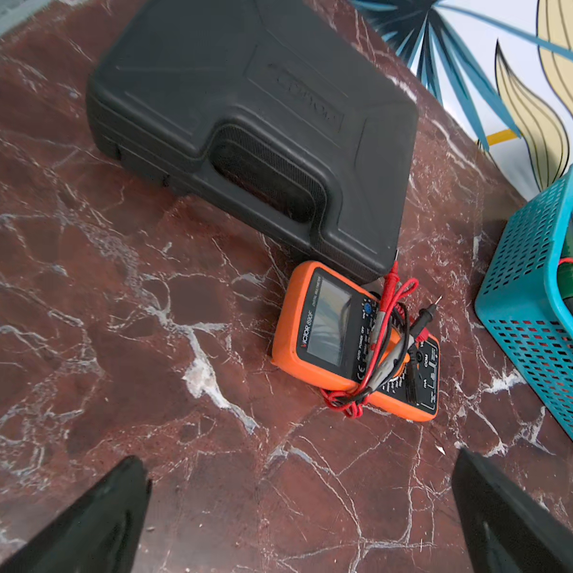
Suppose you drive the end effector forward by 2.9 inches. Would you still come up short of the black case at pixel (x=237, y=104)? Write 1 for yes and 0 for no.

1

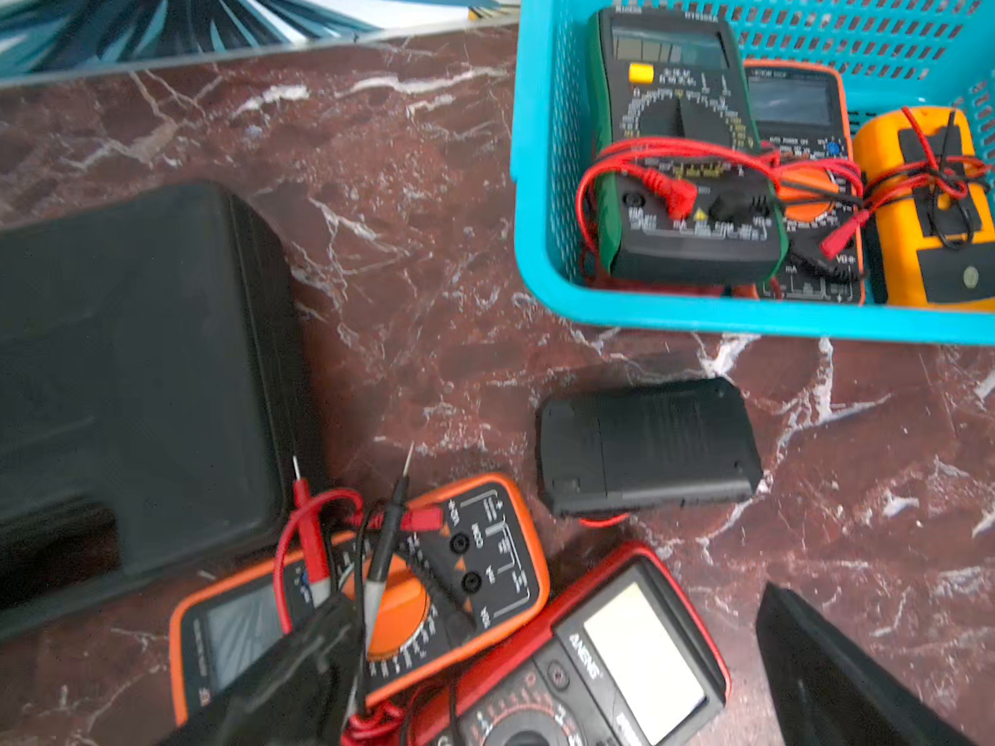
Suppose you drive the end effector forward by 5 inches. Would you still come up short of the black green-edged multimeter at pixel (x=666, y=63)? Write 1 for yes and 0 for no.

1

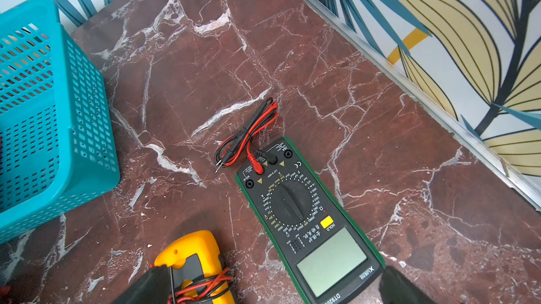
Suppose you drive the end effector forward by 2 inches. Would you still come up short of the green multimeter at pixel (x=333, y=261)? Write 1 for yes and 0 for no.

1

